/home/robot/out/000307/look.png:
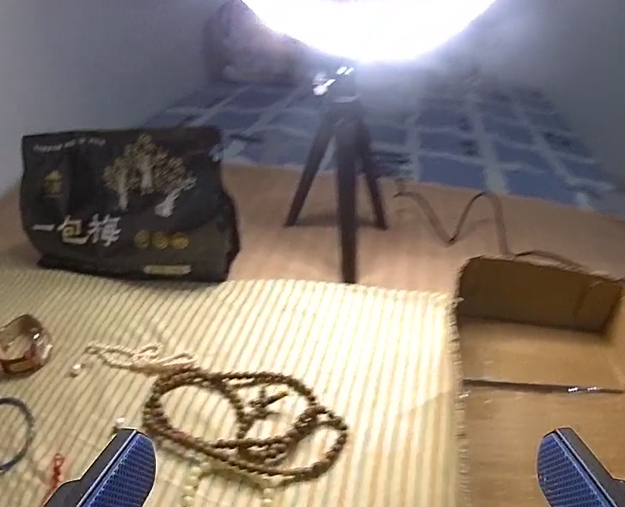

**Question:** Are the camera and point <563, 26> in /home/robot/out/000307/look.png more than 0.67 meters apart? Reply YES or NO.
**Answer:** YES

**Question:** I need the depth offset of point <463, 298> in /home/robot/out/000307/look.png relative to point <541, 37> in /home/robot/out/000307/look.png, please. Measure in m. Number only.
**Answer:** -0.993

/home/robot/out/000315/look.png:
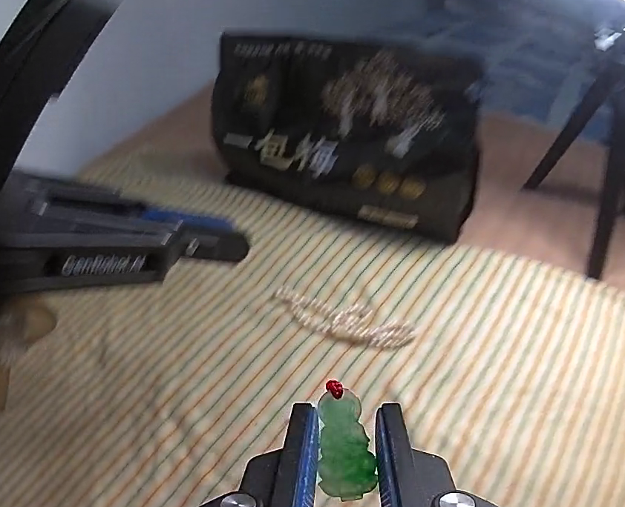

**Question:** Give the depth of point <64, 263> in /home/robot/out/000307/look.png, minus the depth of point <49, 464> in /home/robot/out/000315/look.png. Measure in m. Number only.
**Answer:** 0.207

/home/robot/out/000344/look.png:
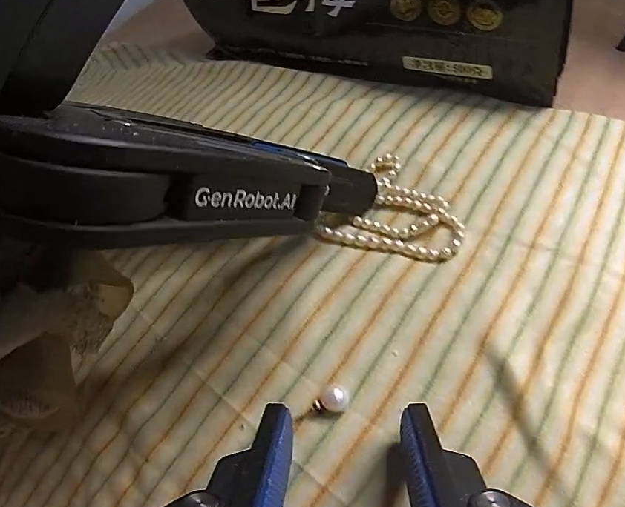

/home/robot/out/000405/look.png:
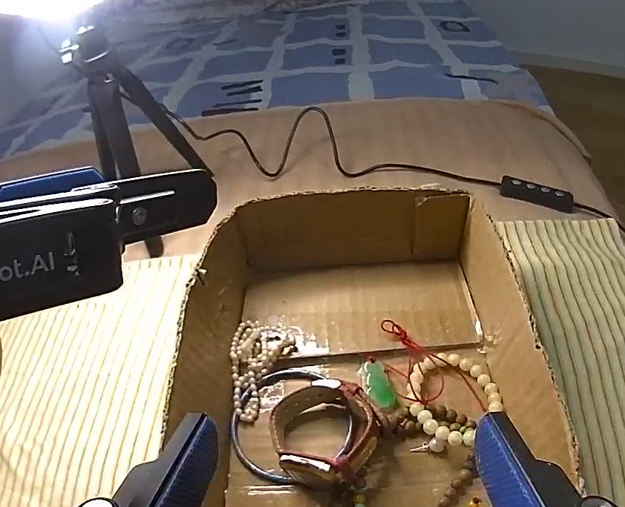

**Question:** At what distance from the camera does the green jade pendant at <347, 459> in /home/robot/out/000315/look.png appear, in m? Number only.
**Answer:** 0.116

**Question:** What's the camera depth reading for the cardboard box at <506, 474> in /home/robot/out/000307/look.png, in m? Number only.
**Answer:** 0.256

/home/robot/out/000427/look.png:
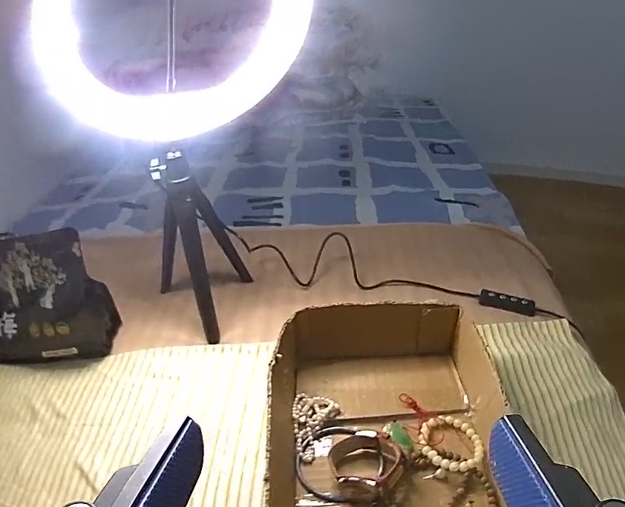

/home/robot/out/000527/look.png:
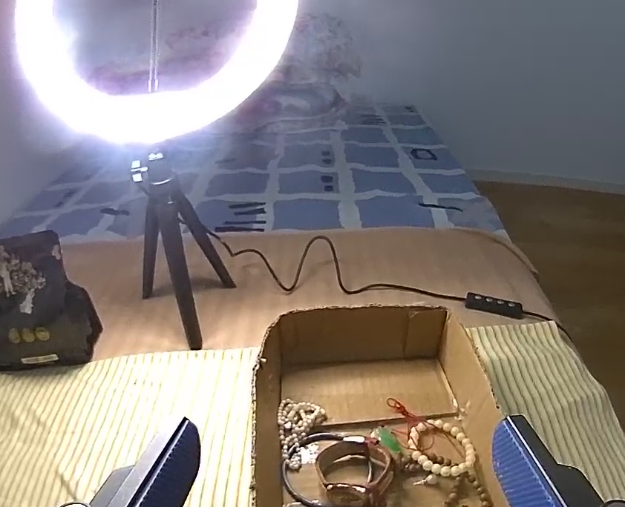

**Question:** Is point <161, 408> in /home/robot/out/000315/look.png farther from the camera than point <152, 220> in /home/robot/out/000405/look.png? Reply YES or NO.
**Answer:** YES

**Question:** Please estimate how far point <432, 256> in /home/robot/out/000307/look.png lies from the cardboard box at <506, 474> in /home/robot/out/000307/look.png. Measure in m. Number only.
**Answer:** 0.269

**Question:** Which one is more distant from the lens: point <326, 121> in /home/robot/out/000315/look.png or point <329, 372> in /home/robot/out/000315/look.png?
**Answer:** point <326, 121> in /home/robot/out/000315/look.png

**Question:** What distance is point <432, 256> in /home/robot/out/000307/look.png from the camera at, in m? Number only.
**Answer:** 0.485

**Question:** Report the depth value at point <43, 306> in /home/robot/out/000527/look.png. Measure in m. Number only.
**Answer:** 0.408

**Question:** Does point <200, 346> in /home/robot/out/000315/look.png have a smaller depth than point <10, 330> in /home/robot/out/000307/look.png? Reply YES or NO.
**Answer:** YES

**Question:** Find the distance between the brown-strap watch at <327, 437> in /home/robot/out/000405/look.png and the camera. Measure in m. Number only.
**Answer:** 0.238

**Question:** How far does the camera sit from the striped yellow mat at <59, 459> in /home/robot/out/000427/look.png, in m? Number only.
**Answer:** 0.344

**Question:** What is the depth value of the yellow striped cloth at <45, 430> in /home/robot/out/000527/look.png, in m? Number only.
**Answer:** 0.362

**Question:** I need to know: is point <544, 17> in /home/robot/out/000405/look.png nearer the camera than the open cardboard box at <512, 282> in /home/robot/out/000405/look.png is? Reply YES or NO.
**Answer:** NO

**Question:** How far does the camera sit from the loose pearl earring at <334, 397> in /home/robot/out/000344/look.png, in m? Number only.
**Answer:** 0.134

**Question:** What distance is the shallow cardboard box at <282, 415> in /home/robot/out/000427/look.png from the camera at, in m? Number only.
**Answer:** 0.347

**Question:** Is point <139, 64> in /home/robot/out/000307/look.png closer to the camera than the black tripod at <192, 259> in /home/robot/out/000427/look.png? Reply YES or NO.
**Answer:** NO

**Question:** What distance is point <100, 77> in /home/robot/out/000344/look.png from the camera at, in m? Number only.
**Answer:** 0.333

